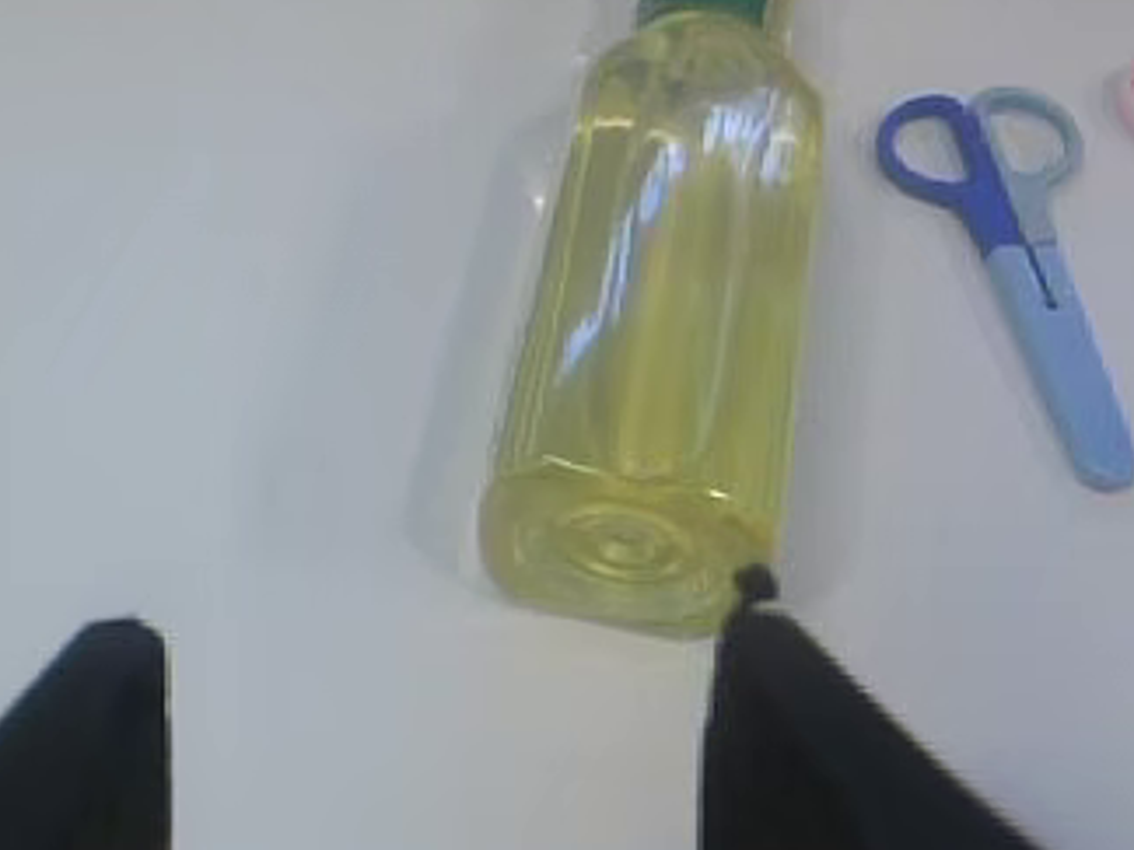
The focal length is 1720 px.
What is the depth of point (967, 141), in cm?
46.5
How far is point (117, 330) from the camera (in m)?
0.43
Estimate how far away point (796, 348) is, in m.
0.38
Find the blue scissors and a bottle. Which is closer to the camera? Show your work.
Blue scissors: at (999, 197), depth: about 45.1 cm
Bottle: at (631, 494), depth: about 34.4 cm
Compare the depths: 34.4 < 45.1
Closer to the camera: bottle
